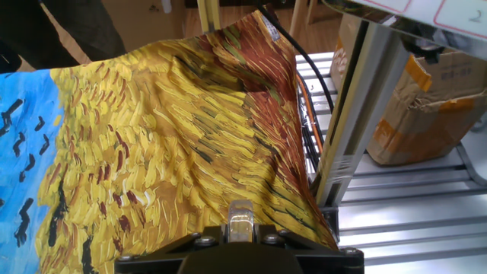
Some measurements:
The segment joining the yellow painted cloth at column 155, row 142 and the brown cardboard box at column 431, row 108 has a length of 15.2 inches.
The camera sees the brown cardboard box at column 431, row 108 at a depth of 15.9 inches.
